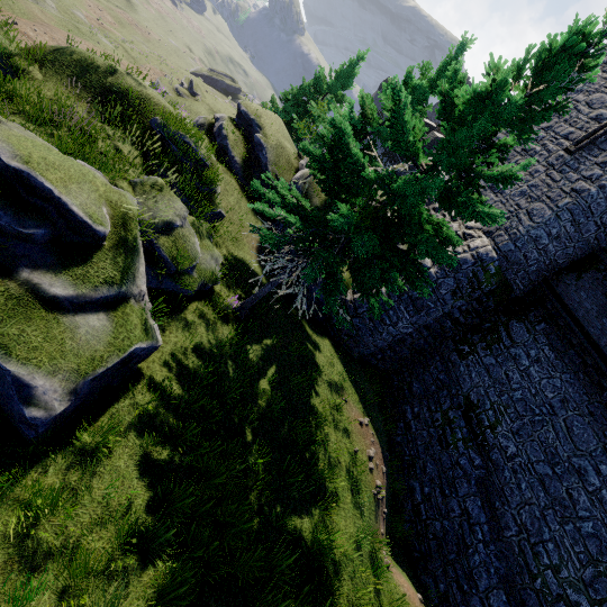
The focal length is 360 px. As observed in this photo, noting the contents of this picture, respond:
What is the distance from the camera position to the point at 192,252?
37.9 feet

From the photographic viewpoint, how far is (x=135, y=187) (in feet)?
36.0

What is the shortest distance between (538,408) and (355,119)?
46.7 ft

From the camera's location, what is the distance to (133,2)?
70.6m

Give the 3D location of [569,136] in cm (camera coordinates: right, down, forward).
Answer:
(1259, -792, 1659)

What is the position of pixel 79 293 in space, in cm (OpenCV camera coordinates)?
(-444, -20, 724)

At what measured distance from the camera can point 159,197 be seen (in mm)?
11151

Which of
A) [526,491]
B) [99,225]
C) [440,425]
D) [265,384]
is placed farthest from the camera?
[440,425]

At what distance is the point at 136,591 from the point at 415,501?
12.4 m

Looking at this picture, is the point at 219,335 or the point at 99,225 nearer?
the point at 99,225

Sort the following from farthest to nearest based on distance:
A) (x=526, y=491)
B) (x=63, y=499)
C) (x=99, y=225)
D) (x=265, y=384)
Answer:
(x=526, y=491) > (x=265, y=384) > (x=99, y=225) > (x=63, y=499)

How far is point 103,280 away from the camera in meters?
7.64

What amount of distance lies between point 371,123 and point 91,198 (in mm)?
13673

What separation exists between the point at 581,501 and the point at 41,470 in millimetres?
16115

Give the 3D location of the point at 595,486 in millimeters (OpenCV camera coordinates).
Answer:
(10225, 6389, 12451)

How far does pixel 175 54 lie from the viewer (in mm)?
70926

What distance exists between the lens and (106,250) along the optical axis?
7942 mm

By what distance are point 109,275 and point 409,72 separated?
1454 cm

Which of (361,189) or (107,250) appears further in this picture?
(361,189)

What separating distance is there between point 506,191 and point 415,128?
34.2ft

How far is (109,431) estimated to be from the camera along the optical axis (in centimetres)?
769

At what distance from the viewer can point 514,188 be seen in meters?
17.2

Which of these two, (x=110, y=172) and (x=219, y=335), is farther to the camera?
(x=219, y=335)
